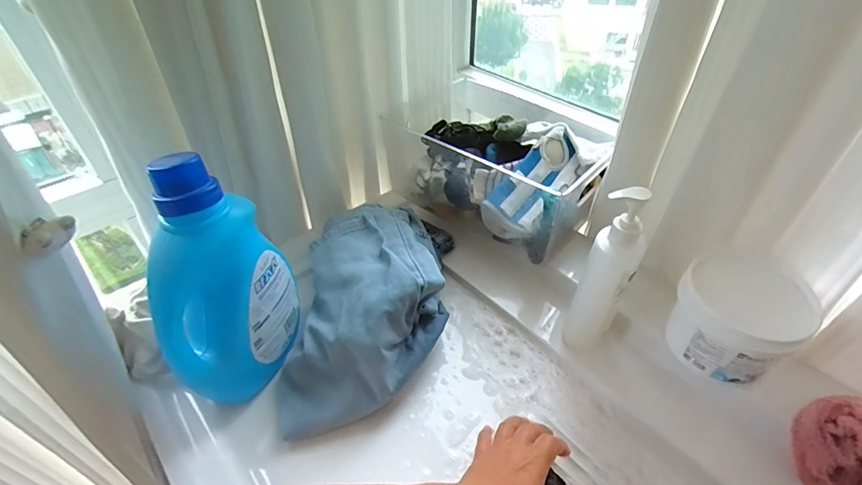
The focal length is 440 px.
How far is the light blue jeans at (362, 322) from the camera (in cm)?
62.1
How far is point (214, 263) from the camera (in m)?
0.456
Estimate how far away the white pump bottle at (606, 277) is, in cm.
52.8
